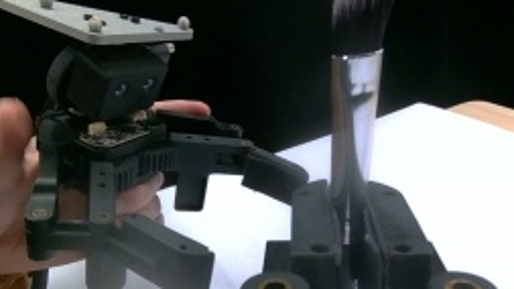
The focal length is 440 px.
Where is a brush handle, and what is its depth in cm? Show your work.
Pixel: (356, 70)
Edges: (354, 216), (356, 56)
Size in the image = √((356 - 354)² + (216 - 56)²) = 160 px
Physical size ≈ 3.1 cm
Distance from the camera = focal length · physical size / size in the image = 440 · 3.1 / 160 = 8.5 cm
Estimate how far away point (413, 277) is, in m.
0.074
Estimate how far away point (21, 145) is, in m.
0.211
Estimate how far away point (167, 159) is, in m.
0.245
